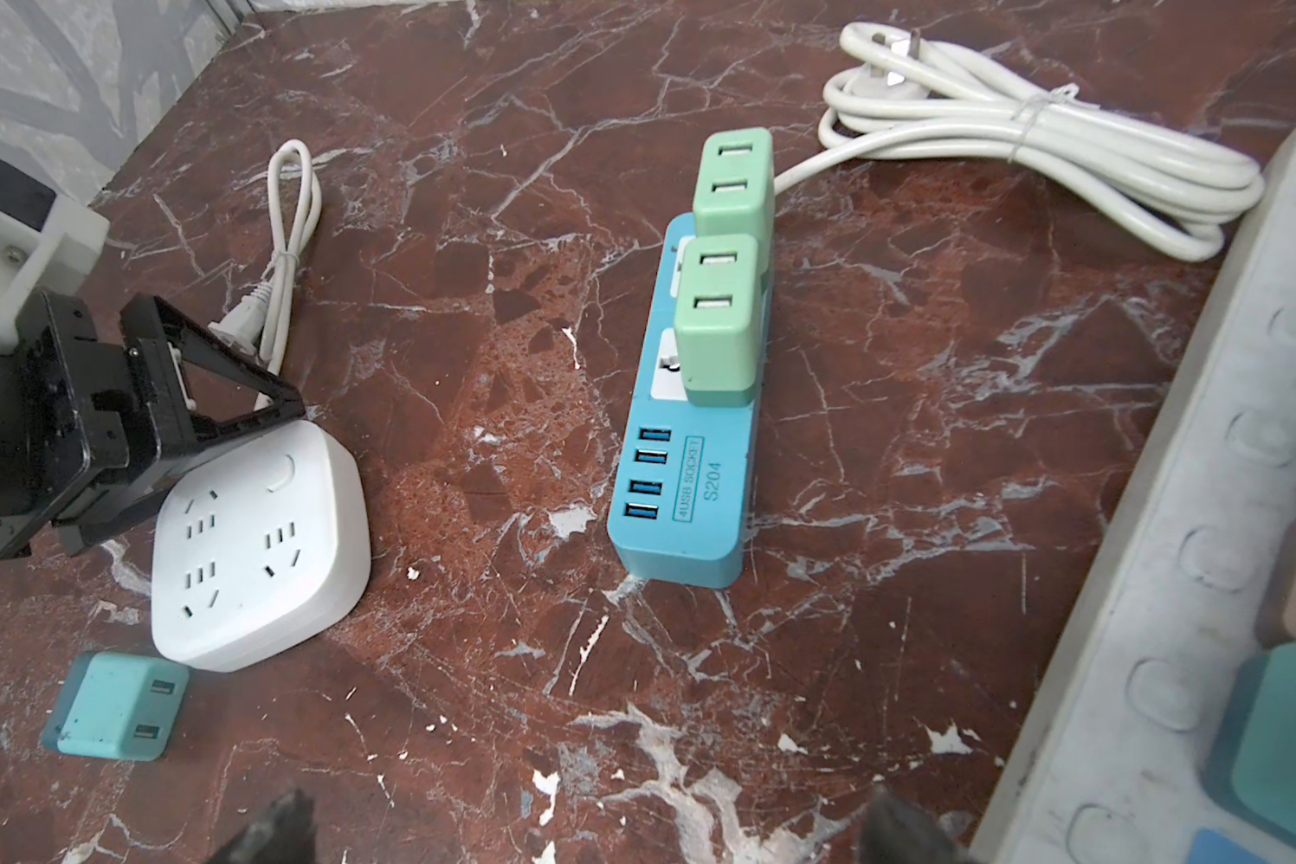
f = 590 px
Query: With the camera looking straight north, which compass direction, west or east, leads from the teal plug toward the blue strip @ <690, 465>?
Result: east
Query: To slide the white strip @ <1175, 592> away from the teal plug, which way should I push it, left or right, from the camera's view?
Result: right
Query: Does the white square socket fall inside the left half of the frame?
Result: yes
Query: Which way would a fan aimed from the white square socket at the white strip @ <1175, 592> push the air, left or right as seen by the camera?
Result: right
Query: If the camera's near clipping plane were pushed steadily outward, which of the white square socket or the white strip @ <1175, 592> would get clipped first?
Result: the white strip
